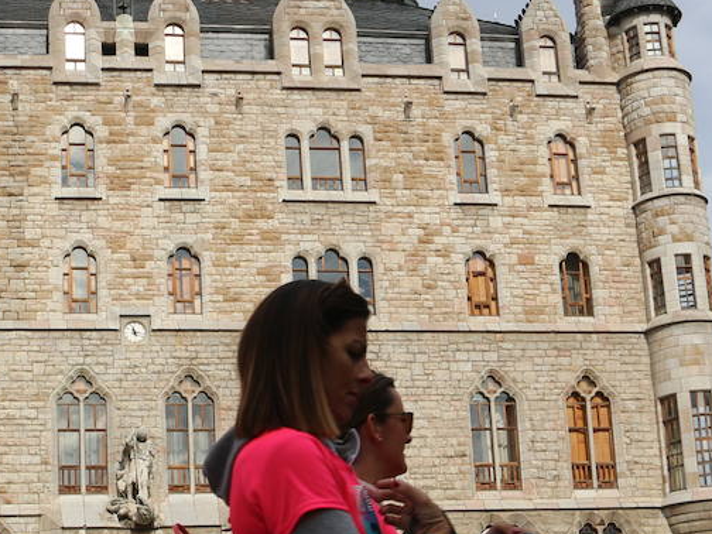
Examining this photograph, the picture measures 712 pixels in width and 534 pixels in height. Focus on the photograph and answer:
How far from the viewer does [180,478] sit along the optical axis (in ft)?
85.7

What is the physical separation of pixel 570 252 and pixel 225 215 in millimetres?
6908

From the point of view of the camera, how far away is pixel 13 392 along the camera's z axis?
25.9 metres

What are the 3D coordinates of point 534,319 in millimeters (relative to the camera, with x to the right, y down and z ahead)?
(3403, 1055, 28872)

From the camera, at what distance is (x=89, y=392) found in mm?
26268

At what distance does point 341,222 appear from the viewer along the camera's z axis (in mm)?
28552

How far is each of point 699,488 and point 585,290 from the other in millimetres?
4473

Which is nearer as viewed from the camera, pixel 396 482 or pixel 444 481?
pixel 396 482

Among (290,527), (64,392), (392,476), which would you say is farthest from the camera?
(64,392)

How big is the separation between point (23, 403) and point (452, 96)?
10.8 metres

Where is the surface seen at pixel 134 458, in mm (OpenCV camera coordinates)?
(-3891, 3386, 25255)

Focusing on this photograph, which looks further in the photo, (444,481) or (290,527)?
(444,481)

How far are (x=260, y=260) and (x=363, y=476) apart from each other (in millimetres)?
24561

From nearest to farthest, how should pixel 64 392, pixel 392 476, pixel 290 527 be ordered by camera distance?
pixel 290 527
pixel 392 476
pixel 64 392

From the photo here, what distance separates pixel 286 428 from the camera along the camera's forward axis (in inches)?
114

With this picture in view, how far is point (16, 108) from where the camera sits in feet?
91.3

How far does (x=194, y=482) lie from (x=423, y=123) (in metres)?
8.76

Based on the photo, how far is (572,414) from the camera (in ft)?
93.4

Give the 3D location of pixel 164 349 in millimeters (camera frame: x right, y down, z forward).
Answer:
(-3558, 1529, 26844)

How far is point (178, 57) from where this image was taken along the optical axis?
29.3m

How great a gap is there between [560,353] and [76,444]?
31.2ft

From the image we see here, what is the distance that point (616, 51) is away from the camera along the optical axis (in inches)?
1241
